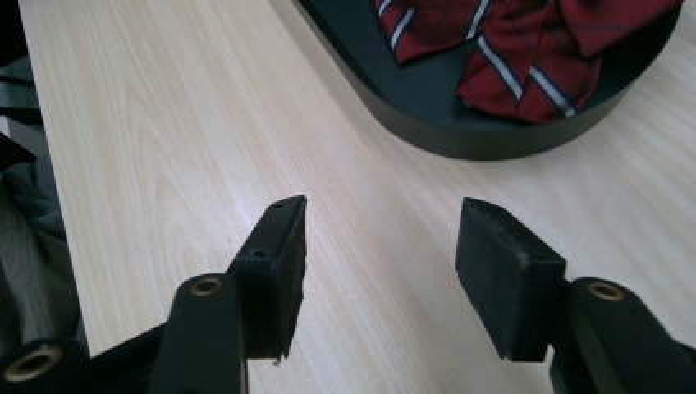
pixel 599,194 further than 40 centimeters from cam
Answer yes or no.
Answer:
no
Looking at this photo, would you say pixel 33,169 is nearer to the camera than pixel 227,25? Answer yes or no.
Answer:
no
Using depth, how far is pixel 557,112 from pixel 591,76? Roughly is fine.
Answer:
2 centimeters
how far away is pixel 557,112 from the camera in this shot
Roughly is fine.
Answer:
17 centimeters
Which is nearer to the camera, would you say: pixel 276,268 or pixel 294,94?
Answer:
pixel 276,268
Could you estimate how far pixel 591,76 is from the camera? Roughly is fine.
Answer:
16 centimeters
Determine the distance from pixel 33,169 to pixel 276,268. Roughly is fine.
Answer:
47 centimeters
